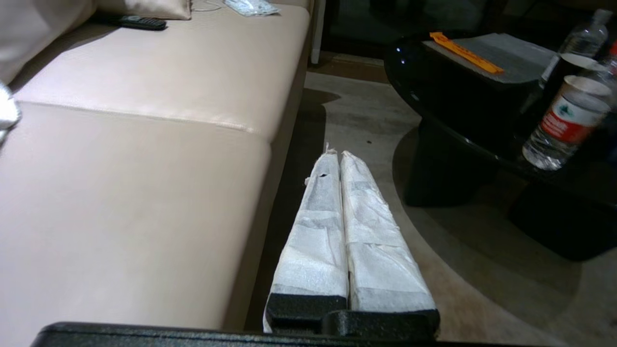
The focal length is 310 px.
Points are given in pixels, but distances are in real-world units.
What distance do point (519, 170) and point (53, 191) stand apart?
2.325 feet

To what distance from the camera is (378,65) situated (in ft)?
6.175

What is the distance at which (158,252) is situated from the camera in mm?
344

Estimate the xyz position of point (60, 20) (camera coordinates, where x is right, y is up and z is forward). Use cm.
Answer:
(-54.6, 35.3, 68.1)

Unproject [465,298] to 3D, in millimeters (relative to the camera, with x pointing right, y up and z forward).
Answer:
(418, -314, 824)

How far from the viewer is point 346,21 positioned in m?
1.870

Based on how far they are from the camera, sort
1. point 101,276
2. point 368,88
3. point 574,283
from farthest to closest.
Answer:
point 368,88 > point 574,283 > point 101,276

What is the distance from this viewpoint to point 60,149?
454mm

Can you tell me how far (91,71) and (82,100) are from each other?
0.111 m

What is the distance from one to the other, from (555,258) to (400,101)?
953mm

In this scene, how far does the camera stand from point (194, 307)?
0.307m

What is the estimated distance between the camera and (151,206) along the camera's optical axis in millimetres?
390

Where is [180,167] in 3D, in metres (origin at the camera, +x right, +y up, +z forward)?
(-0.187, 0.018, 0.453)

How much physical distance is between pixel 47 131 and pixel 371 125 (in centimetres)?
116.6

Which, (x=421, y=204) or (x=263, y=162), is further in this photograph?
(x=421, y=204)

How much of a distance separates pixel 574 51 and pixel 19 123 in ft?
3.757

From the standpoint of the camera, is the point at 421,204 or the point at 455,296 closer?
the point at 455,296

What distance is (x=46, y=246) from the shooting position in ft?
1.096

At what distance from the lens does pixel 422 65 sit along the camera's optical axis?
2.813ft

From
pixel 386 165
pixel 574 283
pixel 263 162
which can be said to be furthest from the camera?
pixel 386 165

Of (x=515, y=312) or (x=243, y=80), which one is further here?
(x=515, y=312)

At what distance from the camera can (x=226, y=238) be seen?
373mm

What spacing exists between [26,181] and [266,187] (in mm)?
314
